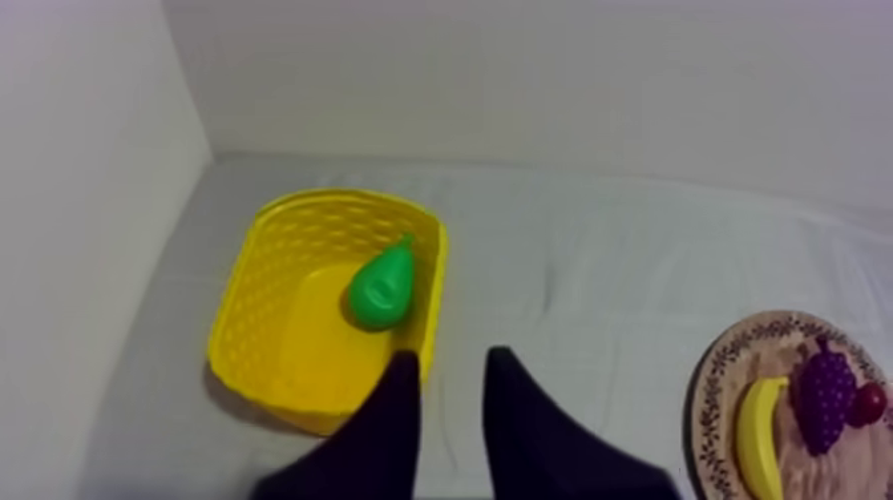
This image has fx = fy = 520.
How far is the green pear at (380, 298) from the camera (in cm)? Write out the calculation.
True span ≈ 8.0 cm
Endpoints: (380, 253), (380, 330)
Apparent span = 330 - 253 = 77 px
Depth = focal length * true span / apparent span = 520 * 8.0 / 77 = 54.0 cm
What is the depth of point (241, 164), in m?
0.70
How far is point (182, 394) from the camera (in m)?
0.49
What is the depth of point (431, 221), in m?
0.49
